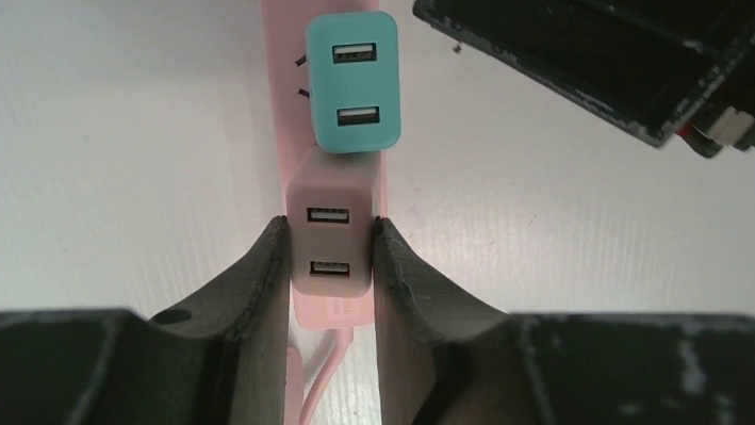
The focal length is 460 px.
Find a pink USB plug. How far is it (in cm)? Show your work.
Location: (331, 191)
Edges: (323, 296), (337, 156)
Size in pixels = sqrt((337 - 323)^2 + (296 - 156)^2) = 141 px
Actual size: about 4.2 cm
Depth = focal length * actual size / size in pixels = 460 * 4.2 / 141 = 13.7 cm
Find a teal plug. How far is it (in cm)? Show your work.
Location: (350, 38)
Edges: (350, 13), (358, 151)
Size in pixels = sqrt((358 - 350)^2 + (151 - 13)^2) = 138 px
Actual size: about 3.9 cm
Depth = focal length * actual size / size in pixels = 460 * 3.9 / 138 = 13.0 cm
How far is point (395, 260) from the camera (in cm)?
10.3
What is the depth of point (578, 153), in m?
0.223
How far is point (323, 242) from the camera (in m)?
0.133
